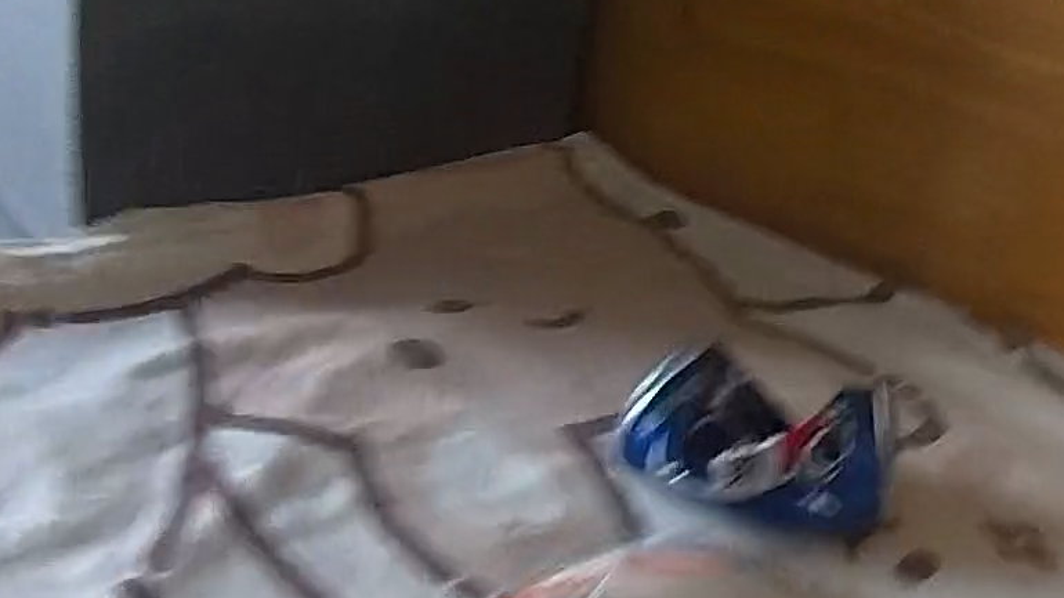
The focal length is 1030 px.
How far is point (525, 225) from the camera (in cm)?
62.2
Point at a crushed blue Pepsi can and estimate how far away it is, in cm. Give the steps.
Pixel: (697, 430)
Endpoints: (626, 408), (890, 469)
Span in the image = √((890 - 626)² + (469 - 408)²) = 271 px
True span ≈ 9.9 cm
Depth = focal length × true span / span in the image = 1030 × 9.9 / 271 = 37.6 cm
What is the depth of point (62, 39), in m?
0.454
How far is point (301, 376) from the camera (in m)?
0.438
